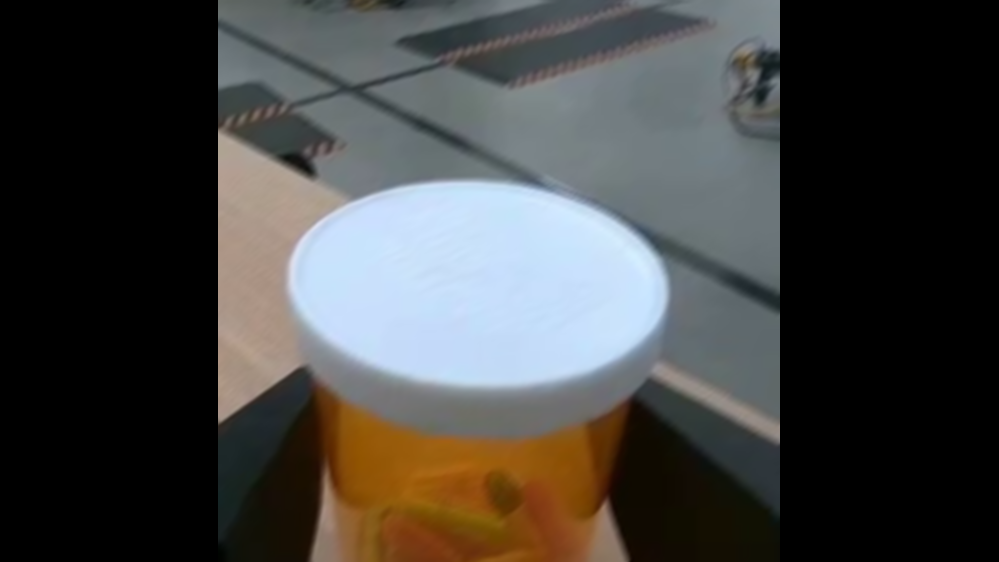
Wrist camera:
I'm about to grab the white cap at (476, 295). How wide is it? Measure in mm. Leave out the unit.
44
